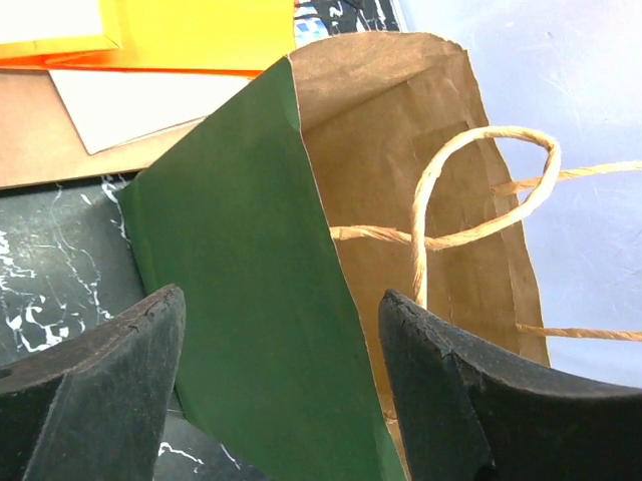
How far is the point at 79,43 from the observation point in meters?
0.28

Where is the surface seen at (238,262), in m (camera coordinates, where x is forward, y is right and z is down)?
(0.218, -0.042, 0.011)

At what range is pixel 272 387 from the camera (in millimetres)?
225

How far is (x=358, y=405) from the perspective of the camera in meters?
0.17

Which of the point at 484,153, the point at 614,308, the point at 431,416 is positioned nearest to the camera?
the point at 431,416

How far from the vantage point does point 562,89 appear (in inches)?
21.09

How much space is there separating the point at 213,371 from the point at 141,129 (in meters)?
0.19

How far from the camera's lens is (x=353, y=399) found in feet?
0.58

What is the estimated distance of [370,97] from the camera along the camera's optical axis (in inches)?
9.84

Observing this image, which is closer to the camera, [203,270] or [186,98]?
[203,270]

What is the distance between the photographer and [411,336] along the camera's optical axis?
0.371 feet

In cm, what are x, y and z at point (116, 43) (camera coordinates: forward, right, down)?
(29.0, -14.2, -13.7)

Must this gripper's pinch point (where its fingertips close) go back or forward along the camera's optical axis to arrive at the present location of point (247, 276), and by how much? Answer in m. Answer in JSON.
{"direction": "forward", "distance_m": 0.066}

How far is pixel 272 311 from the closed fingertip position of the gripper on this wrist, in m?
0.06

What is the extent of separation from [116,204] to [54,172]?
0.07m

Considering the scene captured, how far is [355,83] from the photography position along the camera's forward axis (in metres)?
0.22

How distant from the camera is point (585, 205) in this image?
563mm

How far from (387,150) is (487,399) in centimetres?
21.1

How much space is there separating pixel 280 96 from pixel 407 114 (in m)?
0.11

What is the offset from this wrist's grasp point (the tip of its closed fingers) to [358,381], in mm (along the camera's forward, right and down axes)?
(22, 29, 36)

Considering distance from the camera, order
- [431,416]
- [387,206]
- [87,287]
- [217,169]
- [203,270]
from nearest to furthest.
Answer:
[431,416]
[217,169]
[203,270]
[387,206]
[87,287]

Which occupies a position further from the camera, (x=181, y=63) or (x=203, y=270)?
(x=181, y=63)

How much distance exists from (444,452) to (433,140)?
0.19 meters

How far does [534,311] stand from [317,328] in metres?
0.14

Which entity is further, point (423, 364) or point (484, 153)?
point (484, 153)

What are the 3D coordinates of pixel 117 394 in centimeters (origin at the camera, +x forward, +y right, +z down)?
(8.9, -4.4, 3.3)

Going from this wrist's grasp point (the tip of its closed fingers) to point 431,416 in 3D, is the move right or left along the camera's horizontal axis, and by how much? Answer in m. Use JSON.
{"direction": "right", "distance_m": 0.039}
